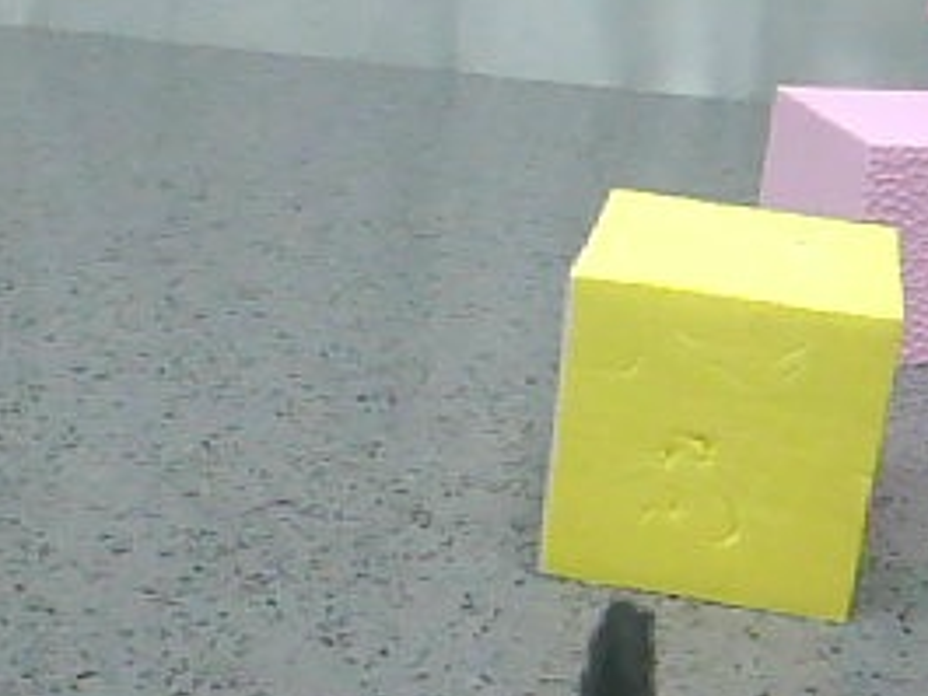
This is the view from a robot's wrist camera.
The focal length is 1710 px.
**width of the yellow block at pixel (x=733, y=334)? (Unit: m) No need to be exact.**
0.06 metres

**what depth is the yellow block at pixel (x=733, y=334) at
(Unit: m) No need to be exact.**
0.30 metres

